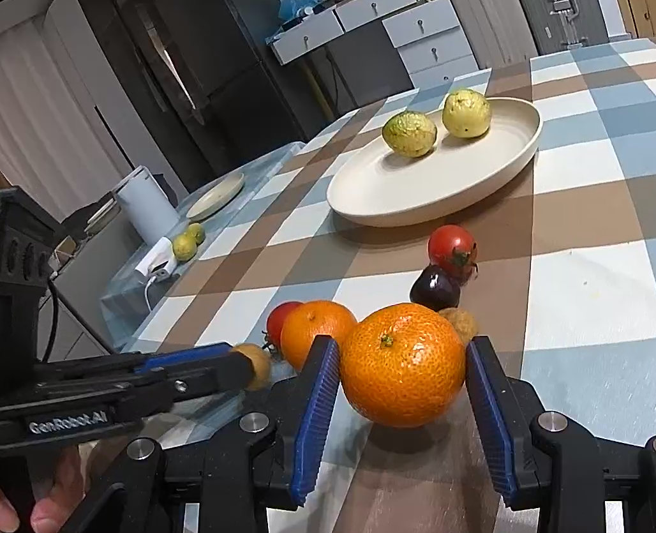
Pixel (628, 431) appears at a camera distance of 0.10 meters.
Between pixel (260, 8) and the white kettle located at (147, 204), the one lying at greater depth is pixel (260, 8).
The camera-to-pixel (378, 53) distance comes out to 2.16 meters.
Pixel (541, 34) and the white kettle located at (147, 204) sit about 1.72 meters from each other.
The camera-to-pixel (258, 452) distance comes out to 0.08 meters.
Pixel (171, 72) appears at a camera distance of 2.32 meters.
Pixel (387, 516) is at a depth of 0.13 meters.
